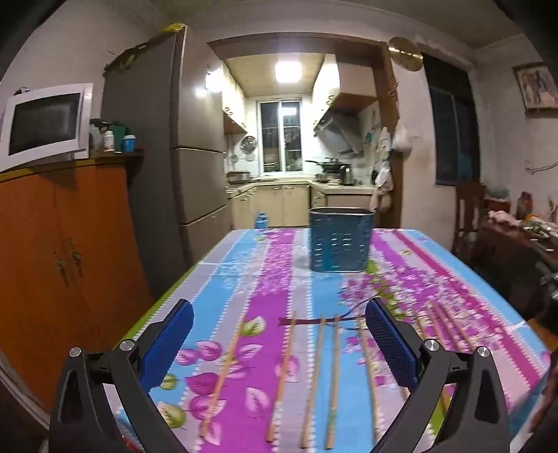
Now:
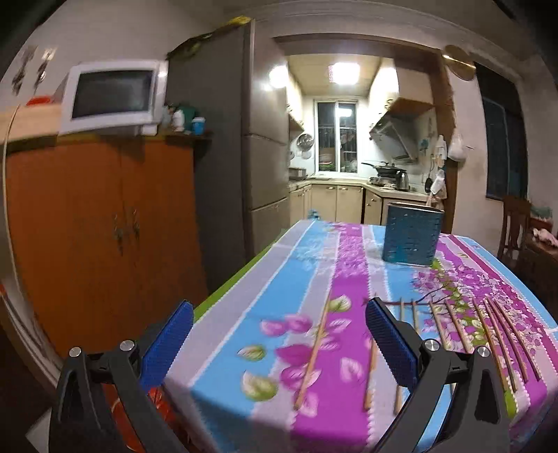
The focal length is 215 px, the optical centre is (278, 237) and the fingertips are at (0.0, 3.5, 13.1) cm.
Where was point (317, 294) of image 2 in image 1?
[232, 317]
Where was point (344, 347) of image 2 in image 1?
[251, 375]
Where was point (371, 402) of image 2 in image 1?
[274, 433]
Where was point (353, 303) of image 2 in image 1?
[269, 324]
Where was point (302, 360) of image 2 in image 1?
[209, 389]
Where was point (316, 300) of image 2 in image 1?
[230, 323]
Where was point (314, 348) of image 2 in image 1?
[220, 377]
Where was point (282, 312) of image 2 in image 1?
[196, 338]
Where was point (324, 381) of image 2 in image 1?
[229, 411]
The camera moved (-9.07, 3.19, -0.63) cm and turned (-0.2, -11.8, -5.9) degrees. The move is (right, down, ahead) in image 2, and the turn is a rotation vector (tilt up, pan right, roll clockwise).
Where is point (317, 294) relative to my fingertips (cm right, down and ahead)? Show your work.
Match in image 1: (232, 317)
Lens distortion: too large to triangulate
Depth ≈ 37.5 cm
Right of the camera ≈ 7.1 cm
Down from the camera ≈ 10.4 cm
From the fingertips = (right, down, depth) − fingertips = (7.1, 10.4, 37.5) − (0.0, 3.5, 13.1) = (7.1, 6.9, 24.4) cm
Between the fingers? no
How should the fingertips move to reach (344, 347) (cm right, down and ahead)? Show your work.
Match in image 1: (251, 375)
Lens distortion: too large to triangulate
Depth ≈ 25.0 cm
Right of the camera ≈ 8.8 cm
Down from the camera ≈ 14.7 cm
From the fingertips = (right, down, depth) − fingertips = (8.8, 14.7, 25.0) − (0.0, 3.5, 13.1) = (8.8, 11.2, 11.9) cm
Between the fingers? no
